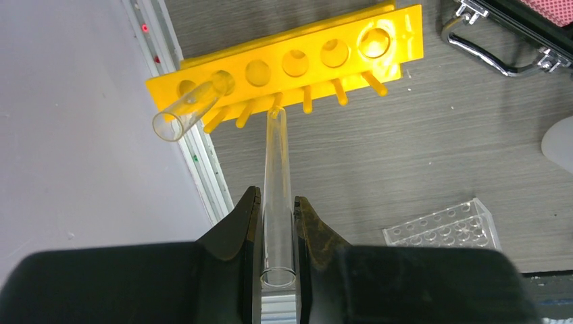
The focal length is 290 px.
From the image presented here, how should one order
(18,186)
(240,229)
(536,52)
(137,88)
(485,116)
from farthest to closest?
1. (137,88)
2. (485,116)
3. (536,52)
4. (18,186)
5. (240,229)

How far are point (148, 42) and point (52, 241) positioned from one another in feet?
0.86

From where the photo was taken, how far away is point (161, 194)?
378 millimetres

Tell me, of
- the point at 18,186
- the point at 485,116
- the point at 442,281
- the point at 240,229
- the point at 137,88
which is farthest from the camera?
the point at 137,88

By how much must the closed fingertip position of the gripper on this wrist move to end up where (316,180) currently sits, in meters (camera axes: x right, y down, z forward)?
(0.044, 0.006, 0.244)

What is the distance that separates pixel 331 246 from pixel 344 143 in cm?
29.4

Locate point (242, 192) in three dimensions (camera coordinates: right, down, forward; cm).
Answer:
(-6.2, 4.1, 41.2)

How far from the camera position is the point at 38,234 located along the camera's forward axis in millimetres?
216

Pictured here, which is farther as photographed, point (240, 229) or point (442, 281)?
point (240, 229)

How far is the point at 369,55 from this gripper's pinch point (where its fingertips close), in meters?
0.15

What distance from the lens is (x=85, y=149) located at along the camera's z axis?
0.27 m

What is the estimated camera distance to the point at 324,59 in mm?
233

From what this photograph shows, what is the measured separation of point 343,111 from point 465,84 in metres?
0.14

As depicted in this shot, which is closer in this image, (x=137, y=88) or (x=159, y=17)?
(x=159, y=17)

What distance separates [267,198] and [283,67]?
14.4cm

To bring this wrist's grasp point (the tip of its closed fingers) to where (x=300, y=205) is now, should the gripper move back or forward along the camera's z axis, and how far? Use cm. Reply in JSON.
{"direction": "back", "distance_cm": 3.1}

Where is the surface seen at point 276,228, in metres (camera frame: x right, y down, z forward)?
(-0.004, 0.026, 0.113)

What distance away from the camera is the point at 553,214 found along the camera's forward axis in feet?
1.28

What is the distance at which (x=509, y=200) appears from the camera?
385 mm

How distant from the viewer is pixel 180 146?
0.44 meters

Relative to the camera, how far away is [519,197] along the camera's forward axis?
38.3cm

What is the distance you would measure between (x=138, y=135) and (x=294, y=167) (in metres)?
0.20

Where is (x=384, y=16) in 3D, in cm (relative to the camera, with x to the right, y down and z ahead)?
(7.2, -10.7, 21.3)

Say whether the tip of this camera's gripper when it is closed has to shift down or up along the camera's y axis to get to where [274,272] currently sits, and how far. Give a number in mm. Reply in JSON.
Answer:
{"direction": "down", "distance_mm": 20}

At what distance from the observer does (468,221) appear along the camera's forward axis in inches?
15.33

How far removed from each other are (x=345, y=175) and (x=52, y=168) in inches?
12.14

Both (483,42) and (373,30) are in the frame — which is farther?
(483,42)
